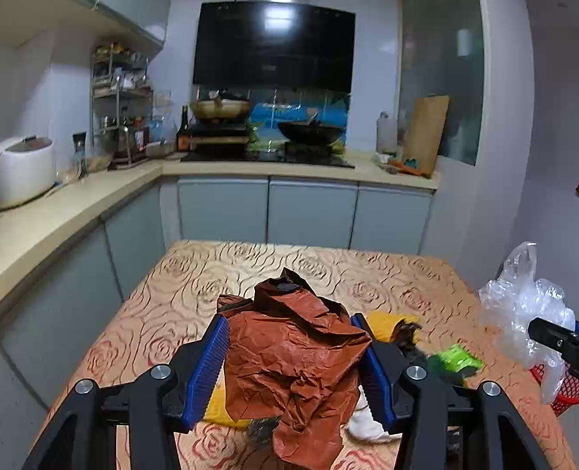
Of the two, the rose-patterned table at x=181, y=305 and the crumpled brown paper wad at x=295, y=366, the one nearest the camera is the crumpled brown paper wad.
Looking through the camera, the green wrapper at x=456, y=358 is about 28.3 centimeters away.
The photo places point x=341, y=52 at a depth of 122.2 centimeters.
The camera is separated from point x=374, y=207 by 111.5 centimeters.
